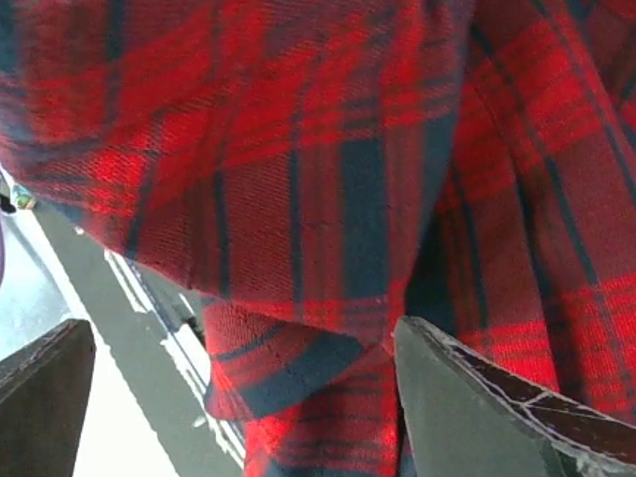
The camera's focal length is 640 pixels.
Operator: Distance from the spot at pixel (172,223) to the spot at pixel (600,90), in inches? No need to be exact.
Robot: It's about 5 inches.
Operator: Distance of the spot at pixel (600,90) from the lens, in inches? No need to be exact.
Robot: I'd say 8 inches.
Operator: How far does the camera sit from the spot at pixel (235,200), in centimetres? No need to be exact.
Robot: I'd estimate 15 centimetres.
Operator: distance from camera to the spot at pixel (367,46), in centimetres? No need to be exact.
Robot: The camera is 13 centimetres from the spot at pixel (367,46).
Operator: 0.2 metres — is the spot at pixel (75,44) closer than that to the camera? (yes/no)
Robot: Yes
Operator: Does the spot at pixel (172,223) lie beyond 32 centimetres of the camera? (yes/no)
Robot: No
